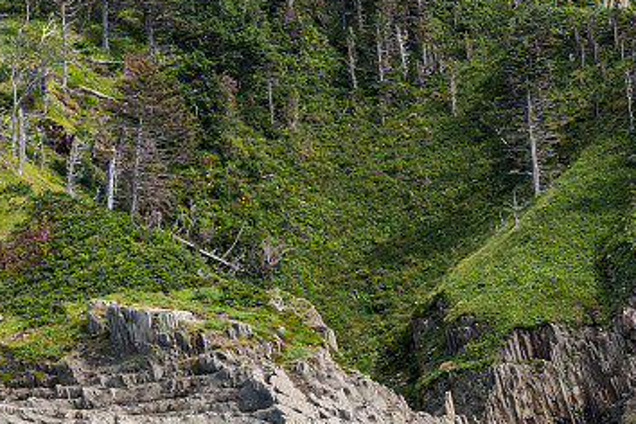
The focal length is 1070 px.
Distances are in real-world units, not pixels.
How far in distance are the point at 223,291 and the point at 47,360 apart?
12.9 m

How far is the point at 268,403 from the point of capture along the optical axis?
59.2m

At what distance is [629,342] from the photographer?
7804cm

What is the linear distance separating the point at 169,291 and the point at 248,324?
7375 mm

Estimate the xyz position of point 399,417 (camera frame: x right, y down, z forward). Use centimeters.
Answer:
(482, 1205, 6342)

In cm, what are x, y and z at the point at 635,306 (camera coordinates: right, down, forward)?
(2339, 695, 7886)

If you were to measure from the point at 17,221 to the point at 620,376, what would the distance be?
4524 centimetres

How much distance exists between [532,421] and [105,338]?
3095 centimetres

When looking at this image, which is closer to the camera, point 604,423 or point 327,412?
point 327,412

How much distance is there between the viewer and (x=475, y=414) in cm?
7497

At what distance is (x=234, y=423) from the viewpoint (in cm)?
5861

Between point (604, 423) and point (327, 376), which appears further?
point (604, 423)

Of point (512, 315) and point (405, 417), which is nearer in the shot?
point (405, 417)

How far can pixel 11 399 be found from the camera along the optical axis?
60.0 m

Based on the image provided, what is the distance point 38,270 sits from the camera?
73121 mm

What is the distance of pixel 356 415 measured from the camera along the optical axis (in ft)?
203

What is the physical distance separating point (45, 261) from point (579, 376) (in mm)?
38519

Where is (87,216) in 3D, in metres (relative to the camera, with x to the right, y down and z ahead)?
(-16.96, 0.31, 79.56)

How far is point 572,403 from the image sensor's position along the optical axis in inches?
3015

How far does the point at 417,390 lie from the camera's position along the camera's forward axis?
79.4 m

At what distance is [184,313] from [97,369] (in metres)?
6.00
